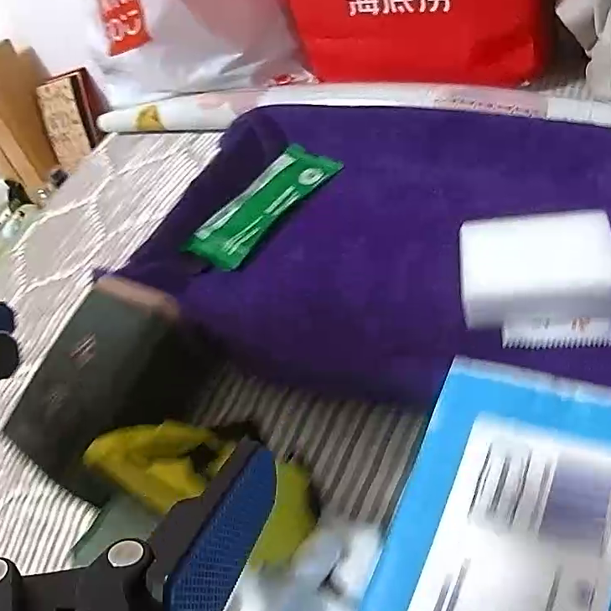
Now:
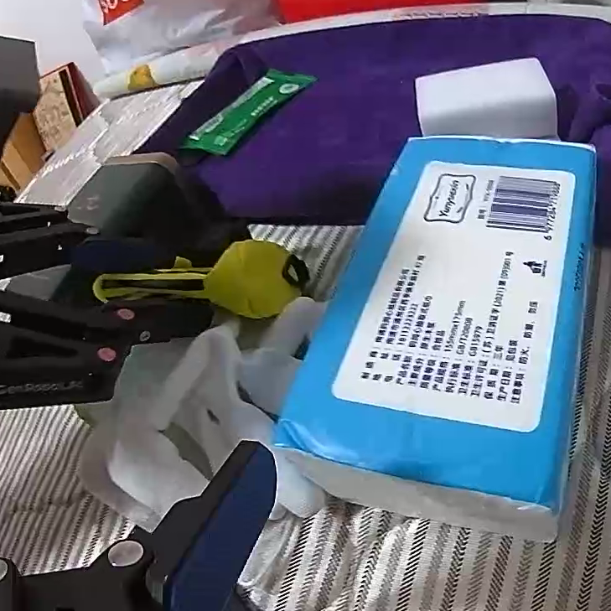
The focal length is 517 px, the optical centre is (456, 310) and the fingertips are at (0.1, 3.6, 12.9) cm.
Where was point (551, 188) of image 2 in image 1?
out of view
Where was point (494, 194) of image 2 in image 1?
[550, 487]
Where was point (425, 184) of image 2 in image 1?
[472, 455]
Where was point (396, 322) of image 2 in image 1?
out of view
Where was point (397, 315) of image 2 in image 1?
out of view
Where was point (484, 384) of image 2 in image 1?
out of view
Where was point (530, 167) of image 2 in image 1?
[591, 436]
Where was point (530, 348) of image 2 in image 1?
out of view
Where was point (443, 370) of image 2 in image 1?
out of view
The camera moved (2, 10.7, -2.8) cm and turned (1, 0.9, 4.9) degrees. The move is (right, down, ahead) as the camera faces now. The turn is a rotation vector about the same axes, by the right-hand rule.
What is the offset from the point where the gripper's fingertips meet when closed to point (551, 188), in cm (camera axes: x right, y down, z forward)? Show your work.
Match in image 1: out of view, so can't triangulate
Estimated depth ≈ 19.7 cm
Right of the camera ≈ 3.8 cm
Down from the camera ≈ -4.8 cm
From the fingertips = (right, down, depth) - fingertips = (3.8, -4.8, 19.7) - (0.1, 3.6, 12.9) = (3.7, -8.4, 6.8) cm
Is that point where the fingertips would close? no
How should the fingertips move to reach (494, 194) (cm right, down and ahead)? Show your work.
Match in image 1: (550, 487)
Lens distortion: small
Corrected for the turn = (550, 487) rotated by (-1, -0.9, -4.9) degrees = (557, 488)
Parallax in y = 488 - 194 = 294 px
Pixels from centre = 488 - 310 = 178 px
Depth = (focal length · move down - pixels from centre · move ahead) / parallax = (517 · 10.7 - 178 · (-2.8)) / 294 = (5531.9 - (-498.4)) / 294 = 6030.3 / 294 = 20.5 cm
Right of the camera = (x - centre x) · depth / focal length = (494 - 456) · 20.5 / 517 = 1.5 cm
Down from the camera = (y - centre y) · depth / focal length = (194 - 310) · 20.5 / 517 = -4.6 cm
From the fingertips = (right, down, depth) - fingertips = (1.5, -4.6, 20.5) - (0.1, 3.6, 12.9) = (1.4, -8.2, 7.6) cm
Is that point where the fingertips would close? no
